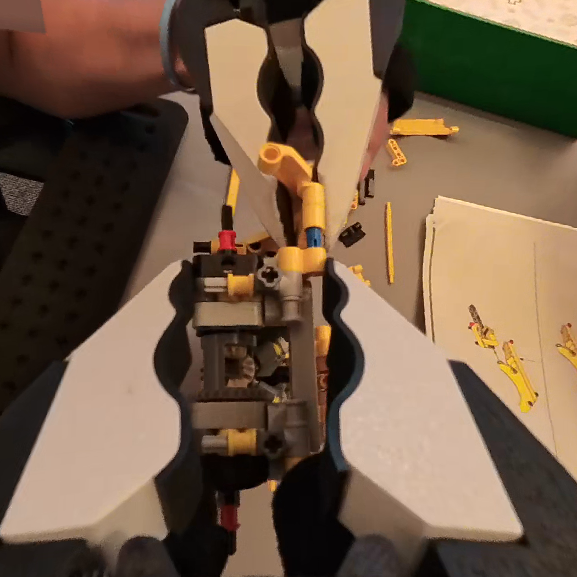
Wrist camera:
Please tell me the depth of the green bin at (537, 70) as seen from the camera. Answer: About 455mm.
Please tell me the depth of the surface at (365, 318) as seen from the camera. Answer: About 107mm.
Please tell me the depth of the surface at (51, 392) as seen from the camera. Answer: About 82mm.
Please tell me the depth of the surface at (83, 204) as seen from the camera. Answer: About 387mm.
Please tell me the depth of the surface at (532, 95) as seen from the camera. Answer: About 484mm.
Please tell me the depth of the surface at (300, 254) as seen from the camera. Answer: About 143mm.
